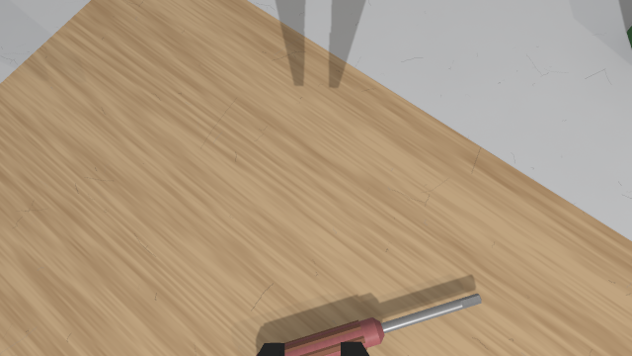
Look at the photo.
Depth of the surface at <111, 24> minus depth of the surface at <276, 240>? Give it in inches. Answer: Seen from the camera, the surface at <111, 24> lies further off than the surface at <276, 240> by about 2.5 in.
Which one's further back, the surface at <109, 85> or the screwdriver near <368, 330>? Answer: Depth comparison of the surface at <109, 85> and the screwdriver near <368, 330>: the farther is the surface at <109, 85>.
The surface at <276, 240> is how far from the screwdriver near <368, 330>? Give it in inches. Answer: The straight-line distance between the screwdriver near <368, 330> and the surface at <276, 240> is 2.7 in.
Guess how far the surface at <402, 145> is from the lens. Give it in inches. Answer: From where the picture was taken, the surface at <402, 145> is about 10.8 in away.
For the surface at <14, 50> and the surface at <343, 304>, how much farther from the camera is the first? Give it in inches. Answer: Taking the surface at <343, 304> as the reference, the surface at <14, 50> is farther away by 3.1 in.
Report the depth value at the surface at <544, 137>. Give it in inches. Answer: The distance from the camera to the surface at <544, 137> is 10.5 in.
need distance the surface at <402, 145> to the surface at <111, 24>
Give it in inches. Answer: The distance separating the surface at <402, 145> and the surface at <111, 24> is roughly 8.4 in.
